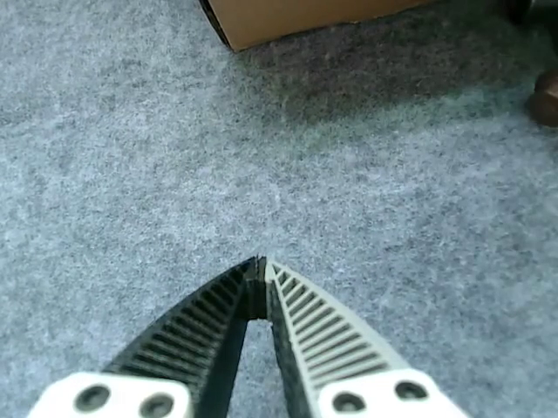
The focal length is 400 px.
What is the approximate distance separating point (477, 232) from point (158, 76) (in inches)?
5.03

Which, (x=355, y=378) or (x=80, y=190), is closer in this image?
(x=355, y=378)

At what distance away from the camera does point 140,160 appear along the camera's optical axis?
0.486ft

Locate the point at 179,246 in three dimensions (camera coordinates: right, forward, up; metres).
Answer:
(-0.033, 0.141, -0.015)

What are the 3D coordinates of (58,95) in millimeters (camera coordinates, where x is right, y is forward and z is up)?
(-85, 157, 43)

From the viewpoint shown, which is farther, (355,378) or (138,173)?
(138,173)

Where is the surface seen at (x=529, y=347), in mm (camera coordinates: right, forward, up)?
(79, 121, -44)

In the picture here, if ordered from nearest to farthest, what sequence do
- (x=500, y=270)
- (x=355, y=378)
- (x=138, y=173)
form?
1. (x=355, y=378)
2. (x=500, y=270)
3. (x=138, y=173)

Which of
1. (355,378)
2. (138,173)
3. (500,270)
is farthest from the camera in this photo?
(138,173)

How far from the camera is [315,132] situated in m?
0.141

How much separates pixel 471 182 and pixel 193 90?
0.342ft

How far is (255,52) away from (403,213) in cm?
8.1

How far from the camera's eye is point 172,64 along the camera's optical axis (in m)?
0.153

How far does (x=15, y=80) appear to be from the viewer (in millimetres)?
161

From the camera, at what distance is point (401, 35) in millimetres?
143

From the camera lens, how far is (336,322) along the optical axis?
0.311 feet

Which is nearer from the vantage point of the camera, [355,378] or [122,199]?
[355,378]

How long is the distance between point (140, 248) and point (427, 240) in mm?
99

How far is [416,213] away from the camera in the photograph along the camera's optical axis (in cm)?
13.2

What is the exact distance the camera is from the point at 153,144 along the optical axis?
0.487 ft

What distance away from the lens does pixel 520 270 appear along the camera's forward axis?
12.5cm

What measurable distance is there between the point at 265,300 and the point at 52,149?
10.4 cm

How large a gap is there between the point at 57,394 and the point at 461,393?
0.112 meters
